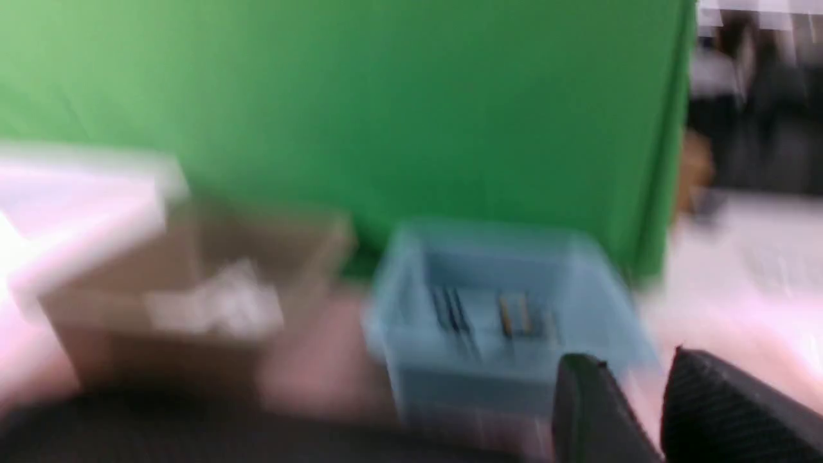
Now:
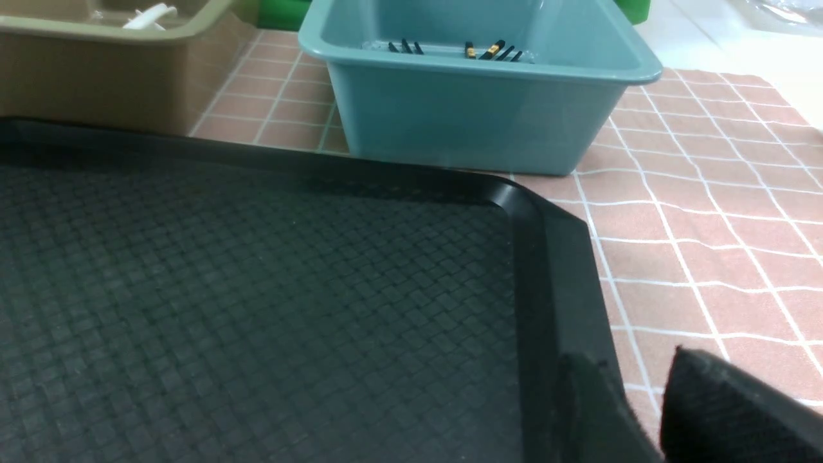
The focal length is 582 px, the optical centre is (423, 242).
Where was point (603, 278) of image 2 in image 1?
out of view
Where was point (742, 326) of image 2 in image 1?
out of view
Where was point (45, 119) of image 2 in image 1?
[147, 393]
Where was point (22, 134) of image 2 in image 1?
[127, 407]
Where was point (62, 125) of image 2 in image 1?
[160, 398]
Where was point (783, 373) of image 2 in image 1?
out of view
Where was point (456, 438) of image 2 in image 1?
out of view
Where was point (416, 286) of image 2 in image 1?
out of view
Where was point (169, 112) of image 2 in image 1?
[248, 388]
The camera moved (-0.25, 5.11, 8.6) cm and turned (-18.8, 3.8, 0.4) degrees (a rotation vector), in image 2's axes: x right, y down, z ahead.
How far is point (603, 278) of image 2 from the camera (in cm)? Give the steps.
Match in image 1: out of view, so can't triangulate
Estimated depth ≈ 35.4 cm
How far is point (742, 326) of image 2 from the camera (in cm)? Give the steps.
Match in image 1: out of view, so can't triangulate
Estimated depth ≈ 33.2 cm
